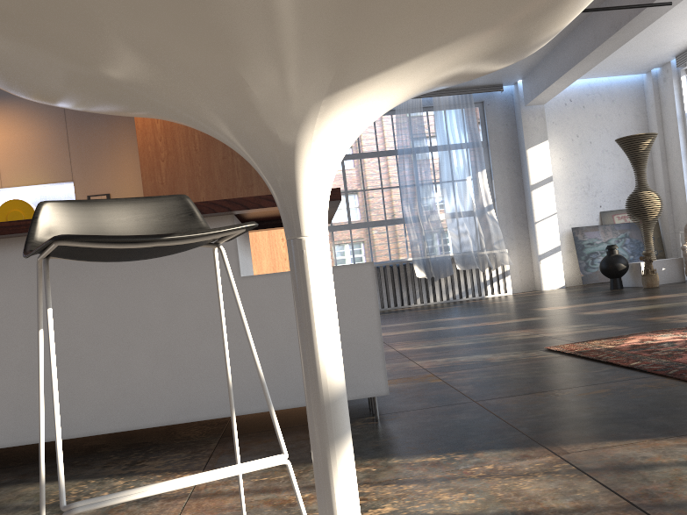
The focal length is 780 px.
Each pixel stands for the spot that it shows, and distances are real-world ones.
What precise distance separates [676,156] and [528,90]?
3108mm

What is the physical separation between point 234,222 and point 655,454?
5.96 feet

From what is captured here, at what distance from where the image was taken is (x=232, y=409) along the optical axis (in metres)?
1.77

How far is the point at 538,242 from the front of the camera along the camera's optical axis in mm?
14460

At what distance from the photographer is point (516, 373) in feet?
13.3

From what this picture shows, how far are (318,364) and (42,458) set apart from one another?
3.04 feet

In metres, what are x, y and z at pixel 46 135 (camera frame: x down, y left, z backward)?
(-0.87, 2.12, -5.77)

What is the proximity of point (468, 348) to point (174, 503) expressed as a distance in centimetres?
359

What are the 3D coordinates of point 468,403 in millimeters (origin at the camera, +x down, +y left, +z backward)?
(636, -548, -3347)

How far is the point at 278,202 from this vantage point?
37.3 inches

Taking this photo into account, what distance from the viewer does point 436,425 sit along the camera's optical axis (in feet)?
9.71

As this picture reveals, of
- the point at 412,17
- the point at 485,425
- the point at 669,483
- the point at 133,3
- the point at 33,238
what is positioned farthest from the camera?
the point at 485,425

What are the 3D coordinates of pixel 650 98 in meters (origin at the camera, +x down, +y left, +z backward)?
(-3.10, -5.98, -14.86)

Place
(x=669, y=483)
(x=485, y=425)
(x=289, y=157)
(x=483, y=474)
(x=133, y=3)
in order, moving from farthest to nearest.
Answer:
(x=485, y=425) → (x=483, y=474) → (x=669, y=483) → (x=289, y=157) → (x=133, y=3)

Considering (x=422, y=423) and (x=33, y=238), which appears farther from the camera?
(x=422, y=423)

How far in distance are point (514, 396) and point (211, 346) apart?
1.32 metres

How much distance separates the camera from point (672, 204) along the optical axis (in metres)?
14.6

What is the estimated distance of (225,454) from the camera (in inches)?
115

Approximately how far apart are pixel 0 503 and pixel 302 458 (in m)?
0.99

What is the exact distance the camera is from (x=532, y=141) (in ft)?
47.7

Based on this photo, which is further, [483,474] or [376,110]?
[483,474]

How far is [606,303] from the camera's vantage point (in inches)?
338

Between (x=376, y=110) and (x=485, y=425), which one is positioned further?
(x=485, y=425)
